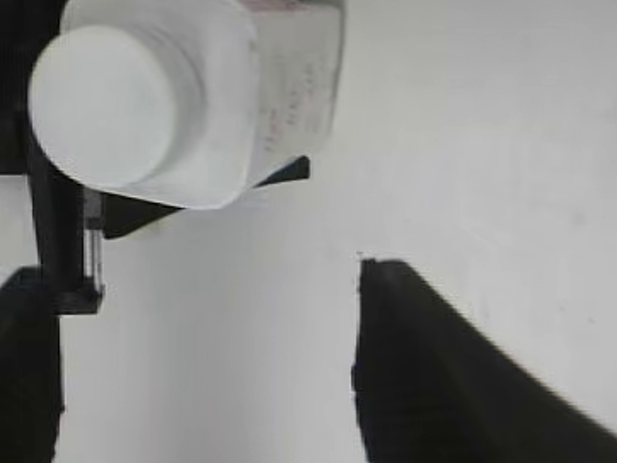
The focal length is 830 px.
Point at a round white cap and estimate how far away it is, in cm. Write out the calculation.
Pixel: (108, 106)
Opposite edges: (82, 182), (133, 34)
Size in the image = √((133 − 82)² + (182 − 34)²) = 157 px
Physical size ≈ 3.8 cm
Distance from the camera = focal length × physical size / size in the image = 830 × 3.8 / 157 = 20.1 cm
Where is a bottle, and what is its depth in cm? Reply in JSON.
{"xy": [176, 92], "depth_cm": 18.9}
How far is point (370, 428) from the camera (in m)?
0.113
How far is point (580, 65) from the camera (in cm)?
26.9
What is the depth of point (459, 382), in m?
0.086
